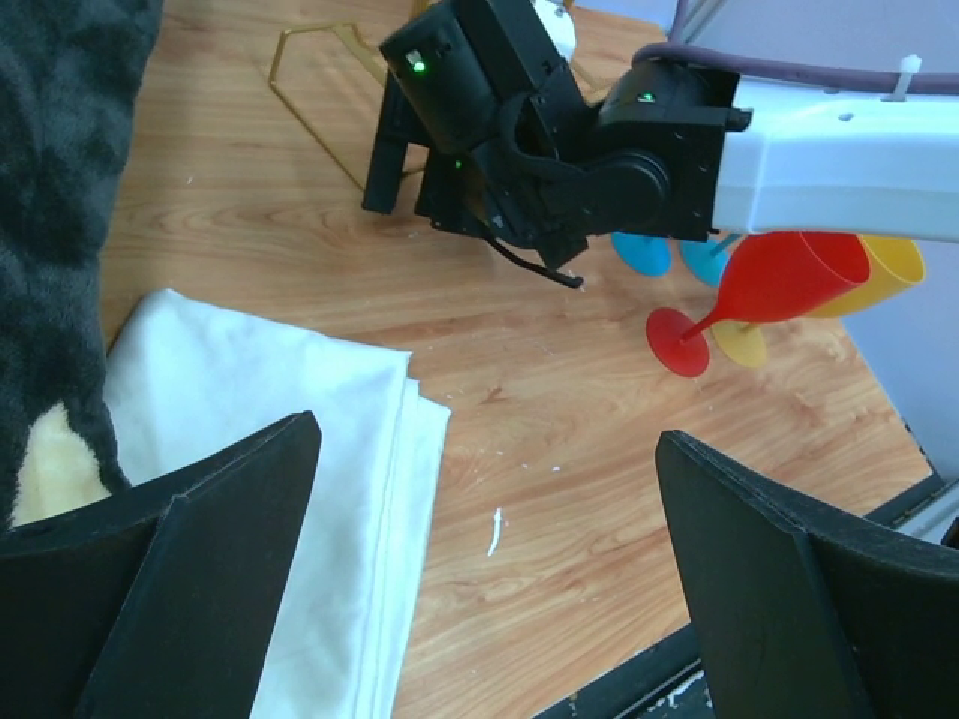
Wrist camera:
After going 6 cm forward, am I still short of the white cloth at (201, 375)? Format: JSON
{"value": true}

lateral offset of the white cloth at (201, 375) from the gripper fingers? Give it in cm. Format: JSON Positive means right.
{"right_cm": -17}

